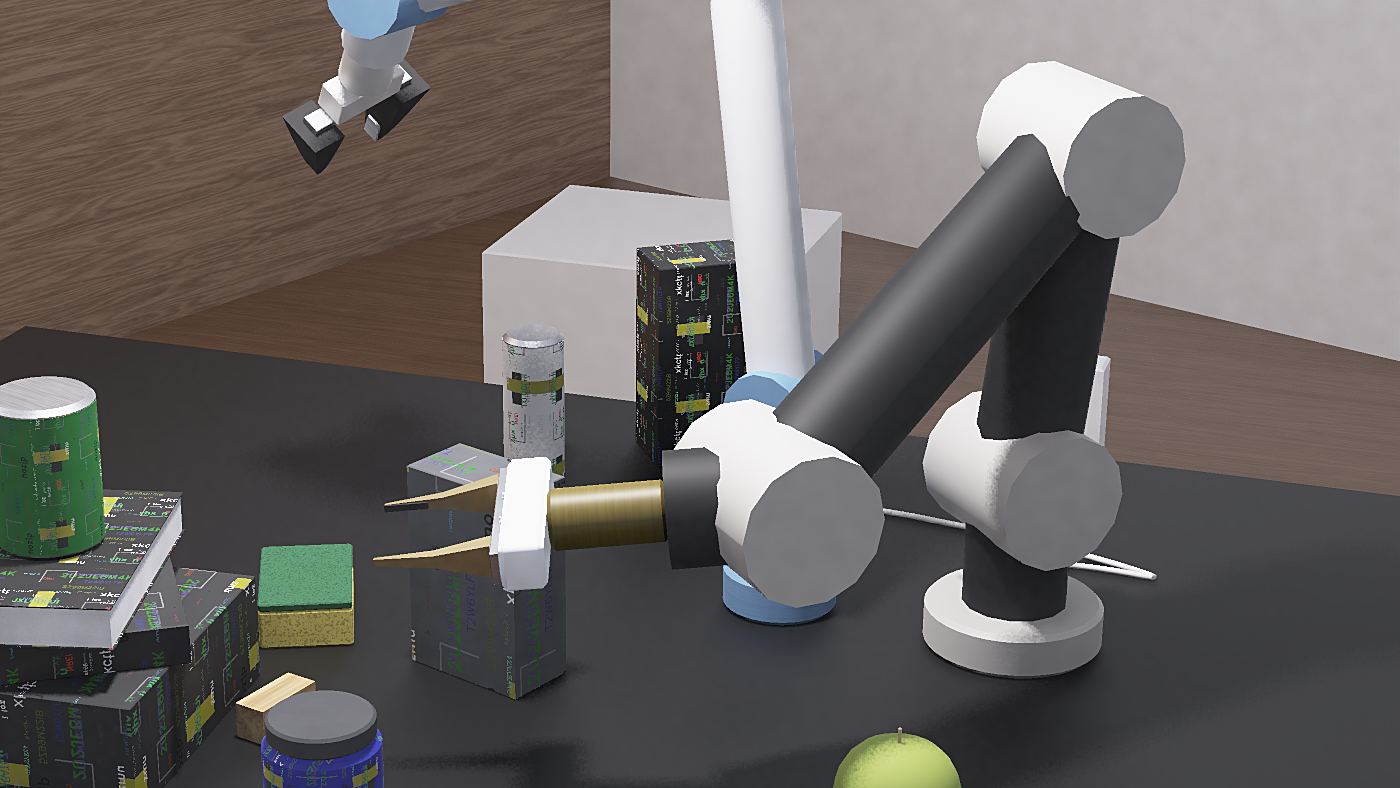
The can at (49, 469) has a depth from the camera of 1.79 m.
The distance between the lens and the spot at pixel (343, 95) is 2.08 m.
Of the spot at pixel (1111, 26) and the box at (473, 608), the more remote from the camera is the spot at pixel (1111, 26).
Comparing how far the spot at pixel (1294, 715) and the spot at pixel (407, 531) are from the camera, the farther is the spot at pixel (407, 531).
